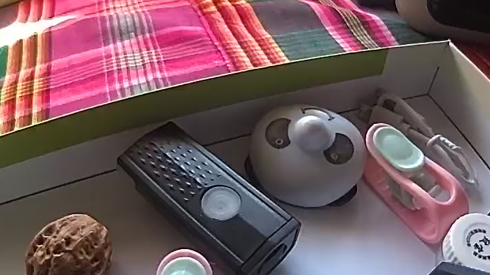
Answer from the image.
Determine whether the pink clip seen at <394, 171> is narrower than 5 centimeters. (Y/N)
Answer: Y
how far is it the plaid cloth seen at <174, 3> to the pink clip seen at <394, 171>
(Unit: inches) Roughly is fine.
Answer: 8 inches
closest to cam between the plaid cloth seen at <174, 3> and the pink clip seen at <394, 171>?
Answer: The pink clip
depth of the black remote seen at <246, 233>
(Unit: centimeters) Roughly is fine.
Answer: 13 centimeters
